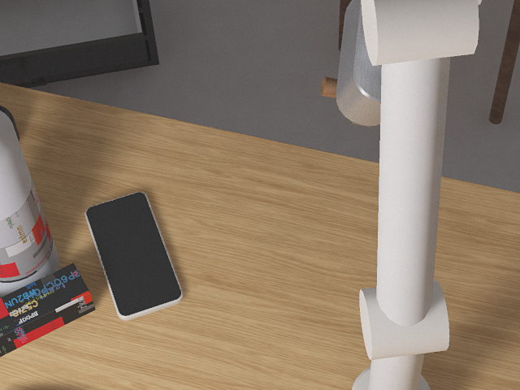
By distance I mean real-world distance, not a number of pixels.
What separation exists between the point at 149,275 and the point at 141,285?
1.5 centimetres

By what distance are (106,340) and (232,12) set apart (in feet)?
5.112

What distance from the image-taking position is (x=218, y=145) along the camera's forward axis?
134.7 cm

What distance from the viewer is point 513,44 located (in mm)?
2231

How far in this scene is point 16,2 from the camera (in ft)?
7.584

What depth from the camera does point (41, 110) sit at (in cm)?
138.7

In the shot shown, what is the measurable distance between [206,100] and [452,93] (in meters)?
0.540

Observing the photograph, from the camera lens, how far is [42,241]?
1.192 m

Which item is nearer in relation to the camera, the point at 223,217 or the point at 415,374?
the point at 415,374

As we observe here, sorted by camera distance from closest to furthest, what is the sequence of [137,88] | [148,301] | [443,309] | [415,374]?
[443,309] → [415,374] → [148,301] → [137,88]

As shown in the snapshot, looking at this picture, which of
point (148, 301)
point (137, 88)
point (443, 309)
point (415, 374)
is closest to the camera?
point (443, 309)

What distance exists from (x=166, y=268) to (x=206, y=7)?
1.509m

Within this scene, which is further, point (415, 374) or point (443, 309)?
point (415, 374)

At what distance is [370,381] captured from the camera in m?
1.085

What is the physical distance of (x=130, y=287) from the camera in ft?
4.049

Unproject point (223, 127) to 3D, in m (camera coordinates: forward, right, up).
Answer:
(2.462, -0.080, 0.145)

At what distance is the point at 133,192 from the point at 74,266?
131mm

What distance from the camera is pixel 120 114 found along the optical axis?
4.523ft

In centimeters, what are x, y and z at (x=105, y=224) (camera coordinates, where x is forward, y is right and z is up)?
(128.1, -17.4, -3.3)

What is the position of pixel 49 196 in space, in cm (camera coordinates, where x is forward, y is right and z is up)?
(131.5, -24.2, -0.1)

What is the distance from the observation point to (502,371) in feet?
3.847

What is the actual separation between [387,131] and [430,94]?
50mm
